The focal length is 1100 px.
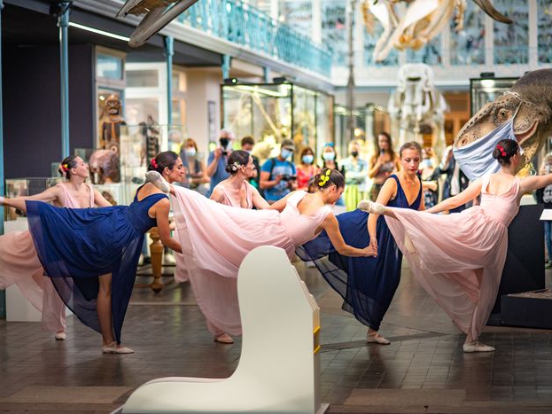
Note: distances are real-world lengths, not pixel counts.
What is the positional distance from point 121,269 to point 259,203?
5.20ft

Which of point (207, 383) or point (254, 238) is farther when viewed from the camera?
point (254, 238)

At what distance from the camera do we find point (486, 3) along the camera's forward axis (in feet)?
39.9

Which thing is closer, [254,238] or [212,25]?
[254,238]

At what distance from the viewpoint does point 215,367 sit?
8.57m

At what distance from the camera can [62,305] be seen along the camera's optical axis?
32.0 ft

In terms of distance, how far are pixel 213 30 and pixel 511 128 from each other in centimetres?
1082

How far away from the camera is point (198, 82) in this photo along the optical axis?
2598cm

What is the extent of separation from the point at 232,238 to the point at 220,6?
13901mm

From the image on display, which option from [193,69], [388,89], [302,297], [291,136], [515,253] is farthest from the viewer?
[388,89]

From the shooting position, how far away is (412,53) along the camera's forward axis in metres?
43.6

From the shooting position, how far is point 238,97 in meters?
20.3

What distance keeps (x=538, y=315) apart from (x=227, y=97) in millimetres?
11183

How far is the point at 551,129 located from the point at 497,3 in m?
34.4

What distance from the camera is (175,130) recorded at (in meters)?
17.0

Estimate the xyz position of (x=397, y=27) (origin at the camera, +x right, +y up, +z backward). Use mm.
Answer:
(2031, 2995, -18473)

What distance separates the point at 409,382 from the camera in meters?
7.90

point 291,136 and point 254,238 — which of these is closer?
point 254,238

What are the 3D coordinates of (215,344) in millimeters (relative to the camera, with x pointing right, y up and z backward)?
(-527, -1202, -9644)

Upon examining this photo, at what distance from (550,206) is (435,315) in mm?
4836

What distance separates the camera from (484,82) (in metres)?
17.8

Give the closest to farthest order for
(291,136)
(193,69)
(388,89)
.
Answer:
(291,136)
(193,69)
(388,89)

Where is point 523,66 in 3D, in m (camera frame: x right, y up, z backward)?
(9.50, 5.41, -42.46)
